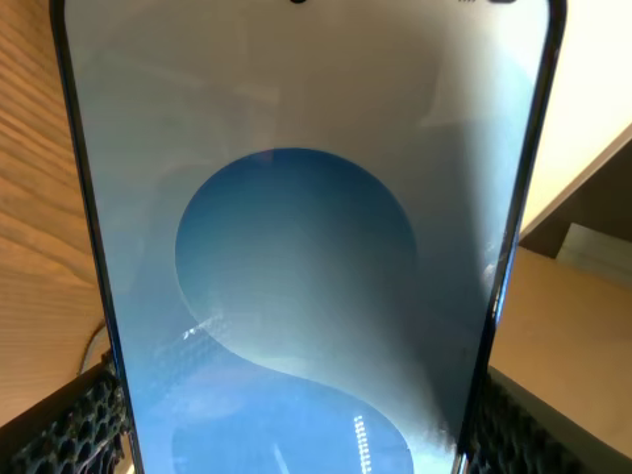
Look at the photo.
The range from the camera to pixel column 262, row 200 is 7 centimeters.
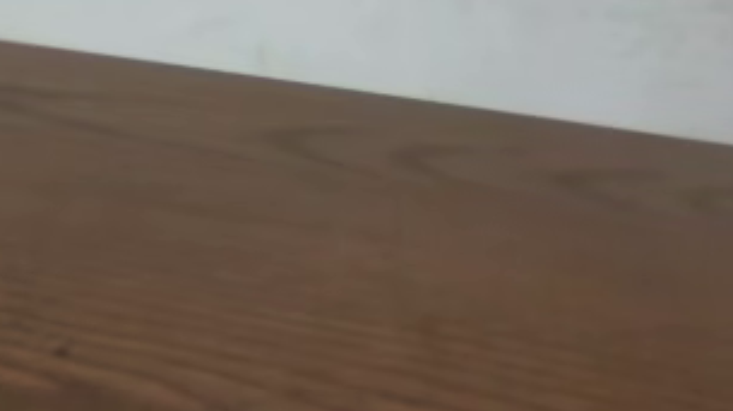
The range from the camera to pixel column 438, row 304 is 40 centimeters.
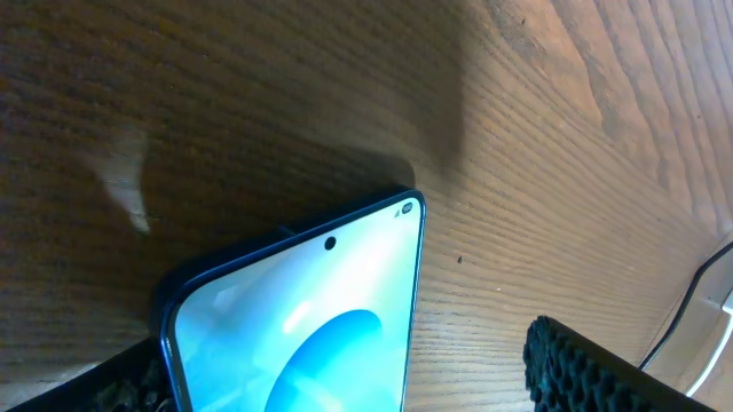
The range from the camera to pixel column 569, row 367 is 8 centimeters.
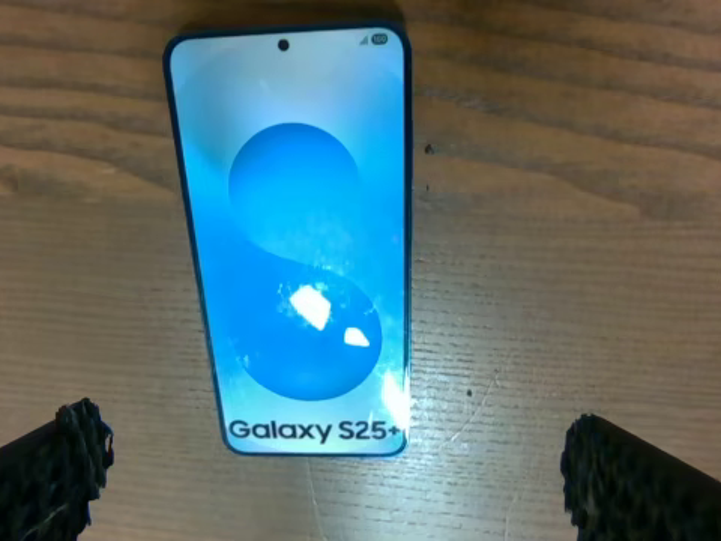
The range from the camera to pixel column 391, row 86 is 15 centimeters.
